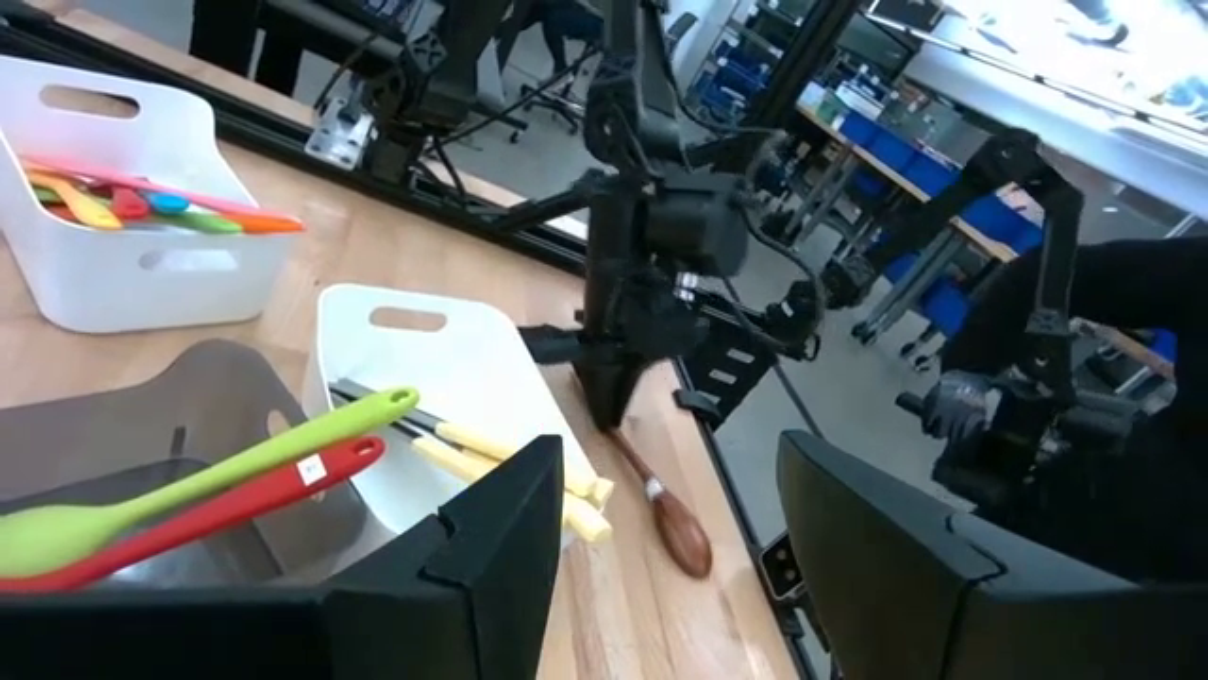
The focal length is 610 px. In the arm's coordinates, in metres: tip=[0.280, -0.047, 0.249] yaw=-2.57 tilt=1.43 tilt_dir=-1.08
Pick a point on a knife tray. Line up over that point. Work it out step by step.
Knife tray: pixel (385, 331)
Spot straight below the gripper: below the picture
Error right in the picture ~ -0.087 m
Error up in the picture ~ 0.307 m
Picture right, in the arm's axes = (cos(yaw), sin(yaw)) = (cos(-2.57), sin(-2.57)) = (-0.841, -0.541)
Picture up, in the arm's axes = (-sin(yaw), cos(yaw)) = (0.541, -0.841)
Move = error right * picture right + error up * picture up = -0.087 * (-0.841, -0.541) + 0.307 * (0.541, -0.841) = (0.239, -0.211) m
Target = tip + move = (0.280, -0.047) + (0.239, -0.211) = (0.519, -0.258) m
Distance to move = sqrt(0.239**2 + (-0.211)**2) = 0.319 m
Lined up already (within 0.02 m)? 0.319 >= 0.02, so no
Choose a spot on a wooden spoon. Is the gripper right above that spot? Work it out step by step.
Wooden spoon: pixel (672, 526)
Spot straight below the gripper: below the picture
Error right in the picture ~ 0.172 m
Error up in the picture ~ 0.265 m
Picture right, in the arm's axes = (cos(yaw), sin(yaw)) = (cos(-2.57), sin(-2.57)) = (-0.841, -0.541)
Picture up, in the arm's axes = (-sin(yaw), cos(yaw)) = (0.541, -0.841)
Move = error right * picture right + error up * picture up = 0.172 * (-0.841, -0.541) + 0.265 * (0.541, -0.841) = (-0.001, -0.316) m
Target = tip + move = (0.280, -0.047) + (-0.001, -0.316) = (0.279, -0.363) m
Distance to move = sqrt((-0.001)**2 + (-0.316)**2) = 0.316 m
Lined up (within 0.02 m)? 0.316 >= 0.02, so no
